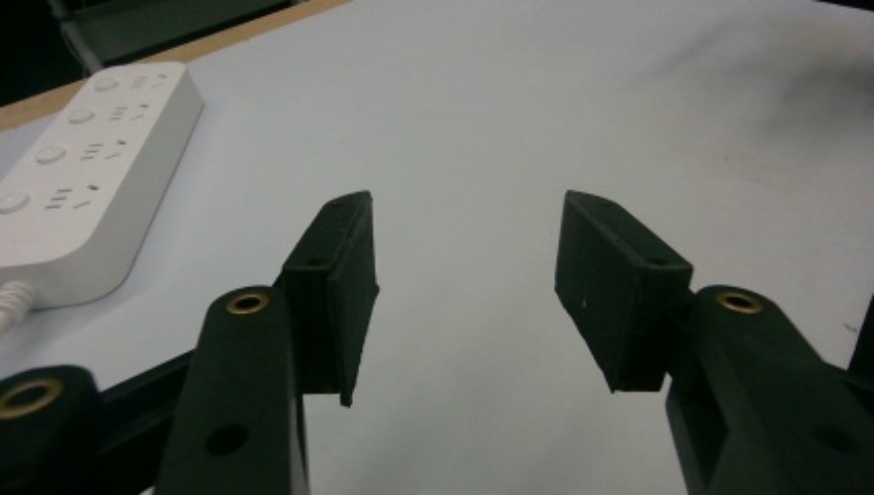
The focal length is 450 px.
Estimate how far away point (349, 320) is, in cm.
8.5
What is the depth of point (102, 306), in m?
0.219
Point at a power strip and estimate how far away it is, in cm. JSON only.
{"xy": [83, 188], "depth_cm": 23.3}
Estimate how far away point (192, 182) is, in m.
0.284
